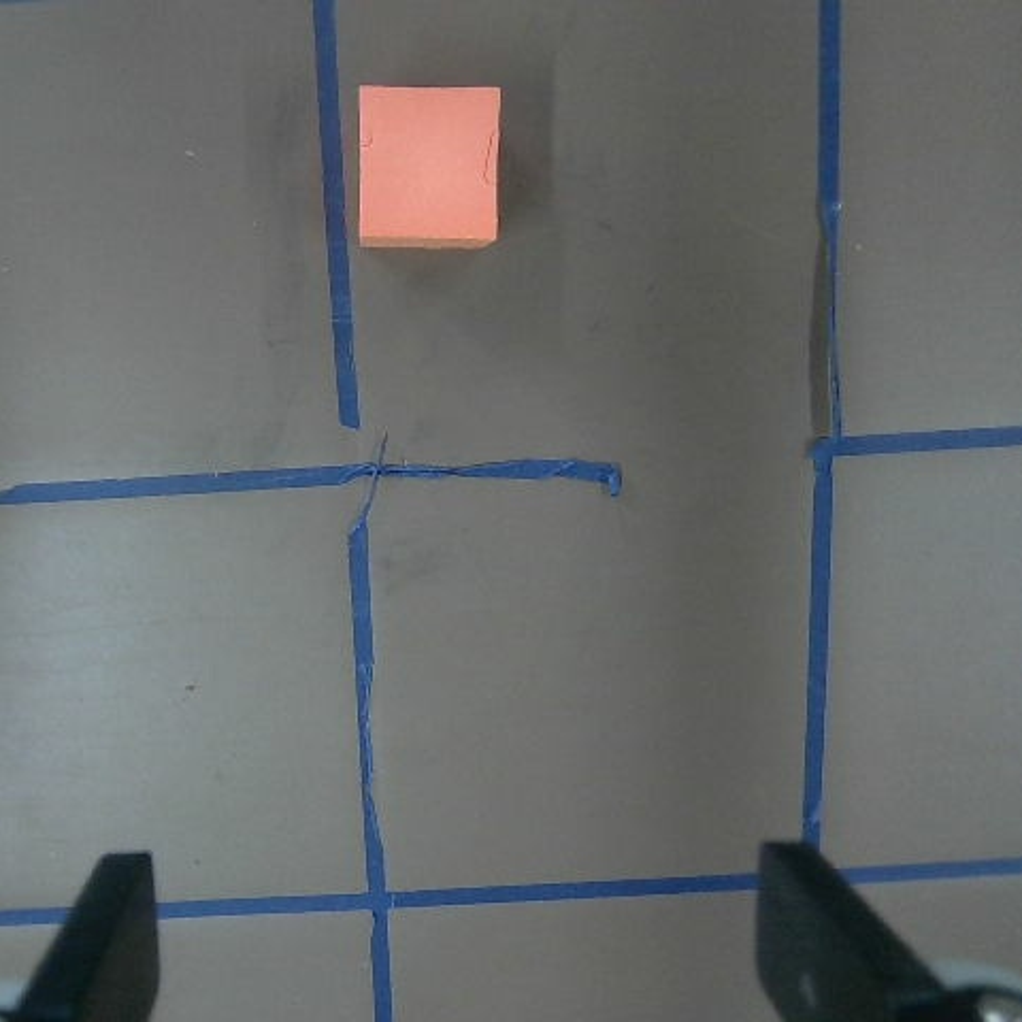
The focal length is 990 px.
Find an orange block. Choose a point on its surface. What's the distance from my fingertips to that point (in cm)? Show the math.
Where the fingertips would meet: at (451, 870), depth ≈ 16.0 cm
Orange block: at (426, 139), depth ≈ 41.7 cm
Ahead = object depth - fingertip depth = 41.7 - 16.0 = 25.7 cm
Right of the fingertips ≈ 0.9 cm
Down from the fingertips ≈ -21.6 cm
Total distance = √(ahead² + right² + down²) = √(25.7² + 0.9² + (-21.6)²) = 33.6 cm
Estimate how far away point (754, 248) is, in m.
0.48
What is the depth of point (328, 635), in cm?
51.7
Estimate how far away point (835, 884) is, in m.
0.13
